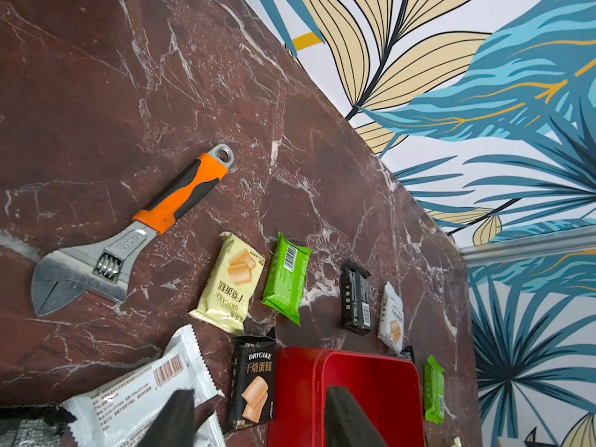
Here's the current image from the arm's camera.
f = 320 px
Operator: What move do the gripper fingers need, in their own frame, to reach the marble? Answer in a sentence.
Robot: In the end effector's own frame, reaching the marble takes a move of 159 millimeters left, 72 millimeters up and 173 millimeters forward.
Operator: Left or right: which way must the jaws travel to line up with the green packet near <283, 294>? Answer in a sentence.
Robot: Horizontally, the green packet near <283, 294> is offset from the gripper to the right.
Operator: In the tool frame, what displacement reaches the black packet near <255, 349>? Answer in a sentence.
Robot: It's 3 millimeters left, 126 millimeters down and 134 millimeters forward in the gripper's frame.
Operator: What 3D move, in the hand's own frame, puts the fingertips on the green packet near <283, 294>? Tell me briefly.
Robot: Shift 25 millimeters right, 116 millimeters down and 190 millimeters forward.
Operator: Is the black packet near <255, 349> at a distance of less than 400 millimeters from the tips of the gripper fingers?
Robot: Yes.
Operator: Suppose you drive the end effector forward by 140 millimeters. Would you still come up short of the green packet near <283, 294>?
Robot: Yes.
